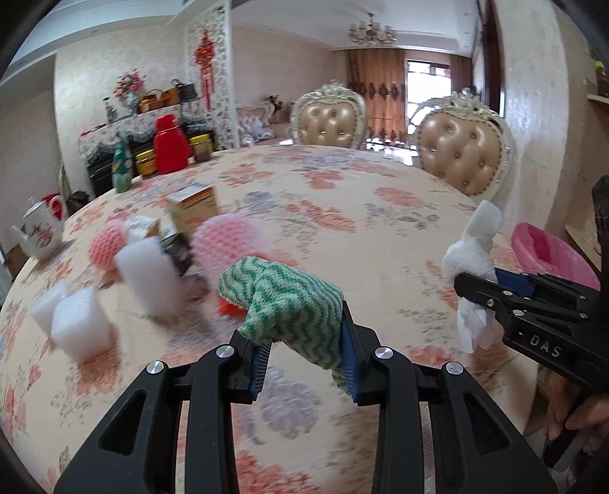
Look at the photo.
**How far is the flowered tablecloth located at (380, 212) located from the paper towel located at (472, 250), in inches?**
10.1

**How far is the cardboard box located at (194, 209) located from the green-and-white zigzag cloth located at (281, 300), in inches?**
8.1

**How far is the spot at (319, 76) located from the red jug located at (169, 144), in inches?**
194.7

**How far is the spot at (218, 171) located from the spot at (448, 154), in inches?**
38.1

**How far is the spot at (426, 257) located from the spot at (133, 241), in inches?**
16.2

